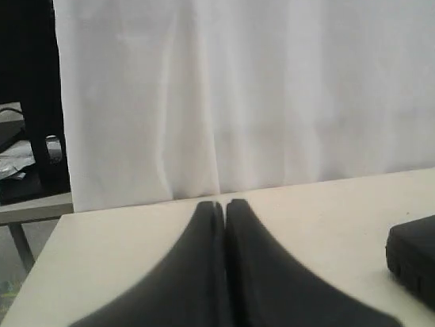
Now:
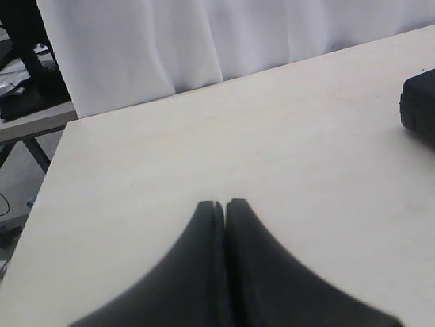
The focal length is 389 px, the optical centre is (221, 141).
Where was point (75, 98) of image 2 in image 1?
[76, 192]
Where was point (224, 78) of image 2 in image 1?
[221, 192]
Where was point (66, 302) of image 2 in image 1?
out of view
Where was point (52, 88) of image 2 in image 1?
[54, 178]
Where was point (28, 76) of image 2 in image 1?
[32, 162]
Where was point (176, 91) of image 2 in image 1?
[174, 198]
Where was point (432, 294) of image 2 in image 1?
out of view
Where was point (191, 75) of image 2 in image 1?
[190, 185]
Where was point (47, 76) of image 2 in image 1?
[53, 167]
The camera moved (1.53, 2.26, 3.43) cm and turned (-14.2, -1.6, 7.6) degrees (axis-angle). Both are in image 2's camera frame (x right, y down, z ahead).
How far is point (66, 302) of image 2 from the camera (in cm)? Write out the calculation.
In image 1: out of view, so can't triangulate
Estimated depth ~ 36.2 cm
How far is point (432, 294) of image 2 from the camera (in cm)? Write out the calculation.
In image 1: out of view, so can't triangulate
Estimated depth ~ 29.2 cm
